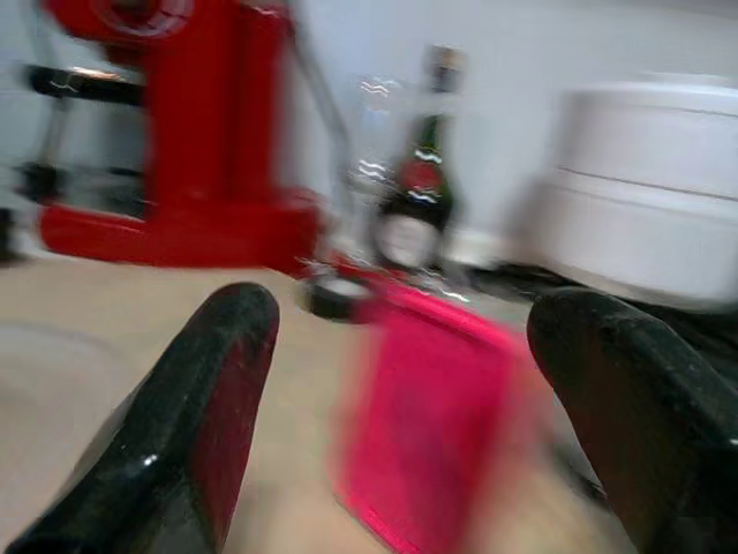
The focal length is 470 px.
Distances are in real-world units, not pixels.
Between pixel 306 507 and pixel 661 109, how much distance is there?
0.395m

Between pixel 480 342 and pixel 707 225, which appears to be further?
pixel 707 225

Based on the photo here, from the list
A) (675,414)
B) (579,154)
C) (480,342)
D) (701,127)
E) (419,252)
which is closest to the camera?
(675,414)

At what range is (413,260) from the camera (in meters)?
0.529

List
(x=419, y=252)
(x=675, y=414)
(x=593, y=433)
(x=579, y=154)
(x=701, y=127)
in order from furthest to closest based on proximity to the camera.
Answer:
(x=419, y=252), (x=579, y=154), (x=701, y=127), (x=593, y=433), (x=675, y=414)

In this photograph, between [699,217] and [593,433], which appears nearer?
[593,433]

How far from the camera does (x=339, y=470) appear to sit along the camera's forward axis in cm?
19.1

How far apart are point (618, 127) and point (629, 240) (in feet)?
0.322

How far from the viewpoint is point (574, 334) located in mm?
85

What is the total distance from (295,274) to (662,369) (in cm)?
42.3

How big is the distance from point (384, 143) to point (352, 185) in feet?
0.199

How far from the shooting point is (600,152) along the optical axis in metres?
0.412

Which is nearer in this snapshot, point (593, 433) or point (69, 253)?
point (593, 433)

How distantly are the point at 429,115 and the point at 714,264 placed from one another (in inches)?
12.13

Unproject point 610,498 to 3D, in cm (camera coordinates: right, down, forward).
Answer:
(4.0, 3.7, 7.6)

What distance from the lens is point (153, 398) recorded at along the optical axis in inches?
2.38

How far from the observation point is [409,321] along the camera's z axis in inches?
6.63

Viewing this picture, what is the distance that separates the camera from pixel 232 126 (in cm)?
41.3

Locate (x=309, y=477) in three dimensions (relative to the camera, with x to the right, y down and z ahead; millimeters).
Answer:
(-26, 90, 204)

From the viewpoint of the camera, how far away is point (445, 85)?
1.655 ft

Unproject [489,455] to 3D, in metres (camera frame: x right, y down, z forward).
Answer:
(0.039, 0.058, 0.149)

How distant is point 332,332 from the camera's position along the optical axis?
0.357 m

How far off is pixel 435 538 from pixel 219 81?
38.1 cm
